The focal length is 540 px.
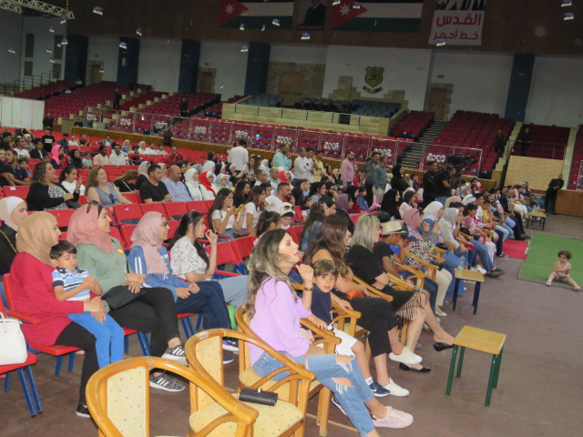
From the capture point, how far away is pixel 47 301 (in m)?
3.28

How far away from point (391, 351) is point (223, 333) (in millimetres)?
1991

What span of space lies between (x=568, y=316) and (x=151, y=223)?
18.0 feet

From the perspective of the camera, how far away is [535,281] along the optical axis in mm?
8594

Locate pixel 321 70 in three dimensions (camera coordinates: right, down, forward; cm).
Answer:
(142, -711, 2598)

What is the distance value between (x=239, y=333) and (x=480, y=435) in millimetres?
1968

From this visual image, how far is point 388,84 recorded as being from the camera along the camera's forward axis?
79.0 ft

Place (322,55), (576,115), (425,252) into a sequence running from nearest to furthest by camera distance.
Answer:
1. (425,252)
2. (576,115)
3. (322,55)

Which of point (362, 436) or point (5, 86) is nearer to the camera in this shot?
point (362, 436)

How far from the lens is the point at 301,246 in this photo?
19.8ft

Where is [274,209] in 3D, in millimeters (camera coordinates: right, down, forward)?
(-238, -122, 7625)

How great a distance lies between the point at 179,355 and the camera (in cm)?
369

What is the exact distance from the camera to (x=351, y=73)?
24609 millimetres

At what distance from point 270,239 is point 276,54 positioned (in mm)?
24988

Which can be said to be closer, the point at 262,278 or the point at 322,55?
the point at 262,278

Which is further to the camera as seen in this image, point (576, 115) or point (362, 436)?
point (576, 115)

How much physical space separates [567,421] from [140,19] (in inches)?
1122

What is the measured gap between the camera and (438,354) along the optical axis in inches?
201

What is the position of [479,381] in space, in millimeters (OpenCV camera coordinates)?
(1603, 1386, 4609)

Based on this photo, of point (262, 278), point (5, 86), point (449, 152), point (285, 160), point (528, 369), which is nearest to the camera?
point (262, 278)

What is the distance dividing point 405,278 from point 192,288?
2.67m

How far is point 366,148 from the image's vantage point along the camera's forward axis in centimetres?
1695

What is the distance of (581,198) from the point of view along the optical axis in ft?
59.5
